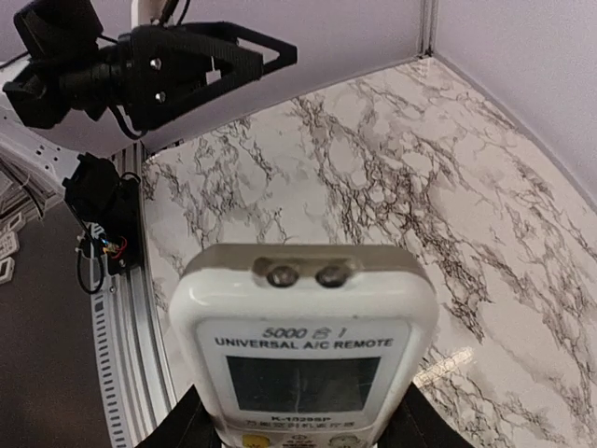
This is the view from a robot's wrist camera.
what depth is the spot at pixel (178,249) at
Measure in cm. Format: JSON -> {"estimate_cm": 47.9}
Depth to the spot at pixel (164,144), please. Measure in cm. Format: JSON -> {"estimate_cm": 64.9}
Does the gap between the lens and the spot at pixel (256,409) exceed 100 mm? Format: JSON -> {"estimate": false}
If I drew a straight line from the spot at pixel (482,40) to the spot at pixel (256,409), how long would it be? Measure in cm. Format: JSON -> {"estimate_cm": 74.4}
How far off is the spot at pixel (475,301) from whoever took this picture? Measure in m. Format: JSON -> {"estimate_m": 0.359}
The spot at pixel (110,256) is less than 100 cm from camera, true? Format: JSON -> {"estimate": true}
